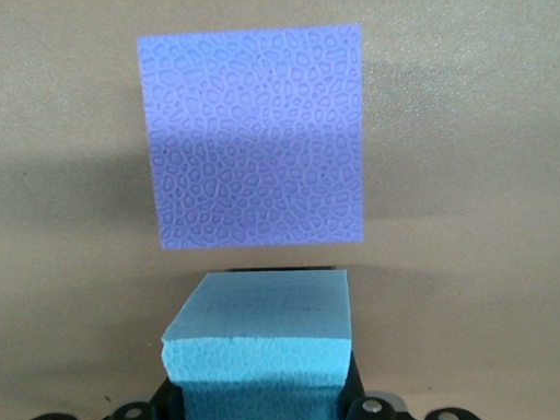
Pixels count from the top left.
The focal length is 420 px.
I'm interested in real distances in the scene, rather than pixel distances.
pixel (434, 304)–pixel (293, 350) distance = 87 mm
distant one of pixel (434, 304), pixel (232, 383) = pixel (434, 304)
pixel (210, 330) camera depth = 131 mm
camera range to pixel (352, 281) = 184 mm
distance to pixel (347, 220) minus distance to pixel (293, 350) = 41 mm
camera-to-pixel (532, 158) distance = 169 mm
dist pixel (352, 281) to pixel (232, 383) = 76 mm
